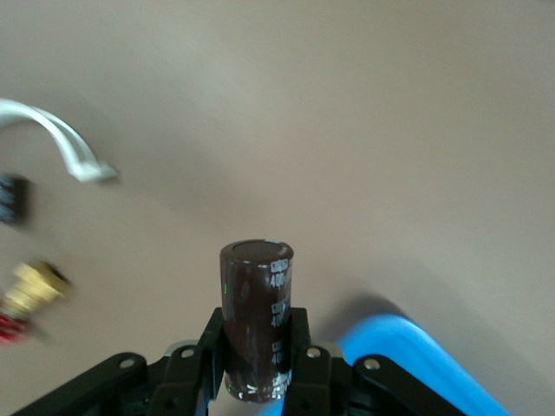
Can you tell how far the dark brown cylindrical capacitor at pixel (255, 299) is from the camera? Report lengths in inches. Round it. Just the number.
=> 5
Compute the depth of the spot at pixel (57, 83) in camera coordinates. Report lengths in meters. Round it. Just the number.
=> 0.33
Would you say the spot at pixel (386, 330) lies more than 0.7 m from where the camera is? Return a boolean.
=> False
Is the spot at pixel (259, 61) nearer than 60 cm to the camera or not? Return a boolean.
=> True
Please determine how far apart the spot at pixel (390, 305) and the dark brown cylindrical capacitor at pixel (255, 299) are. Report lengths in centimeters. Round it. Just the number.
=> 22
